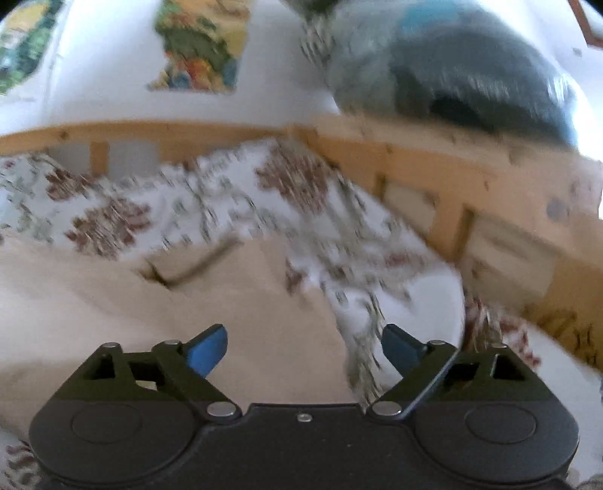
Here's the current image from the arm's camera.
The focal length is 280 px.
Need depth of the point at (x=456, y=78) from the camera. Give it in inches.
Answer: 10.6 inches
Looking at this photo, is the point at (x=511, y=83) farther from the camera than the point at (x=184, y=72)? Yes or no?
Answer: no
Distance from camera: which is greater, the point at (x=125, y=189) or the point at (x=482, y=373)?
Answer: the point at (x=125, y=189)
